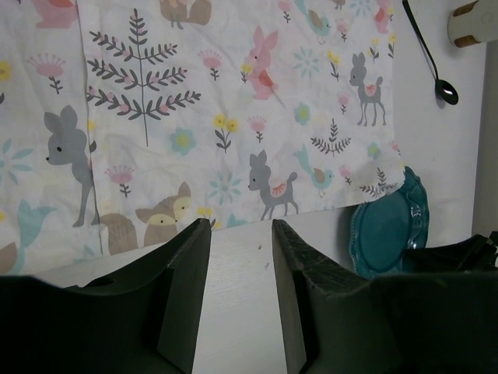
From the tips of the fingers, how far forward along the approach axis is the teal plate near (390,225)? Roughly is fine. 19 cm forward.
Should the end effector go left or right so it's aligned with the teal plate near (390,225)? I'm going with right.
